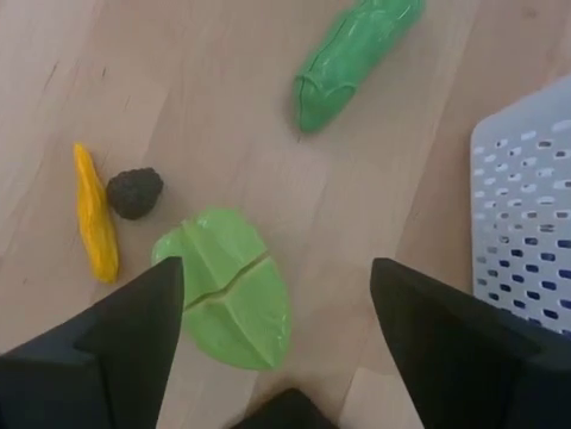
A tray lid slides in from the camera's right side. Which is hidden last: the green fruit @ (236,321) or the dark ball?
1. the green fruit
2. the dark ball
2.
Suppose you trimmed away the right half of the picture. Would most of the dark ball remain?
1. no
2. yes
2.
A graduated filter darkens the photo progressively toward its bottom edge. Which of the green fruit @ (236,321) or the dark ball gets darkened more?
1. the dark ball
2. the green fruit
2.
